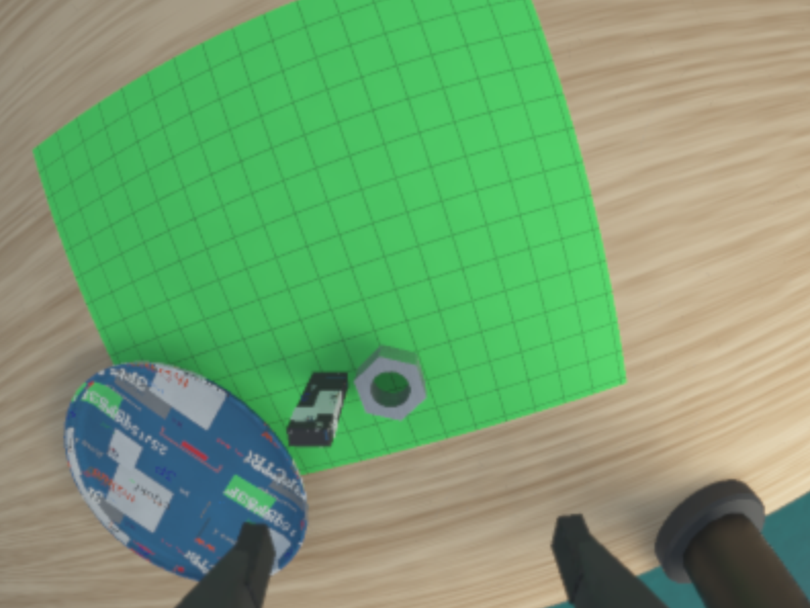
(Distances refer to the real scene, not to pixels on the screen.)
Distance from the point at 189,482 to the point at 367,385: 6 inches
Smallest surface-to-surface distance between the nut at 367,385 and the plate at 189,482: 2 inches
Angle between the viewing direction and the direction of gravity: 16 deg
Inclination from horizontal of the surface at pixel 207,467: 0 deg
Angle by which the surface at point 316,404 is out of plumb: 0 deg
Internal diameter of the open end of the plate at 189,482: 7 inches
